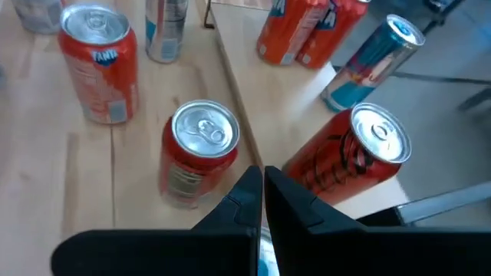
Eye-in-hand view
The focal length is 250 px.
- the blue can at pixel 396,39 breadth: 1.9 inches.
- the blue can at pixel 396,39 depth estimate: 10.7 inches.
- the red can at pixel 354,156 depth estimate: 7.1 inches.
